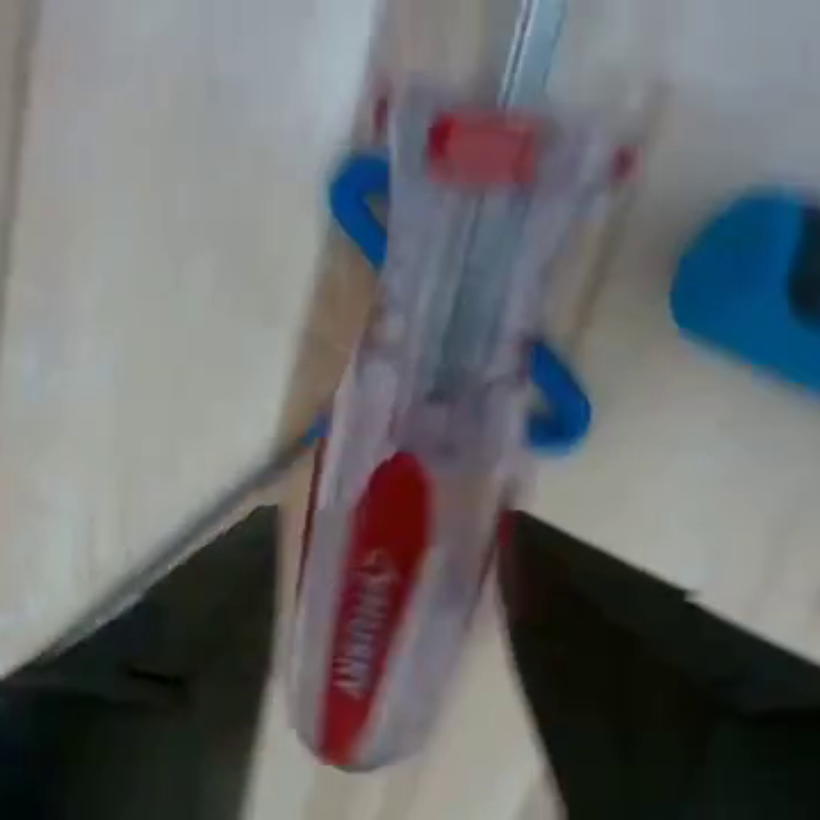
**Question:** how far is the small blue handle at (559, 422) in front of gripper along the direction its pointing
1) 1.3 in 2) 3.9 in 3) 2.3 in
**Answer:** 3

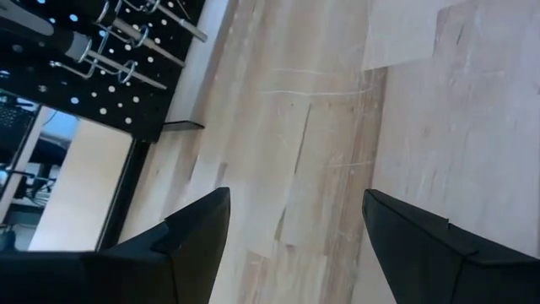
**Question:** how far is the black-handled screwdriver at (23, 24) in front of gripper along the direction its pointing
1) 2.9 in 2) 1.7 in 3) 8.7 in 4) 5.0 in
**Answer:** 4

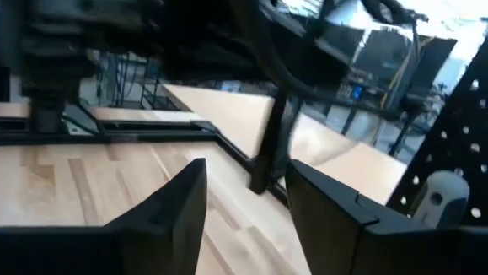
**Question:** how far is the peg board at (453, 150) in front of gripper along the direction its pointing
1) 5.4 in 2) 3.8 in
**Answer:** 1

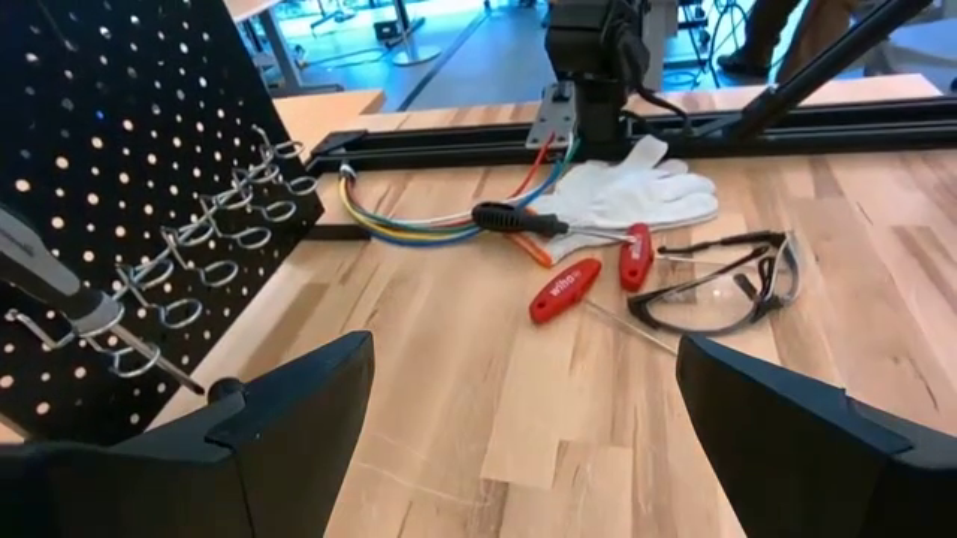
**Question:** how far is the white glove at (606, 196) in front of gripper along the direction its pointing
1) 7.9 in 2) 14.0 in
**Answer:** 2

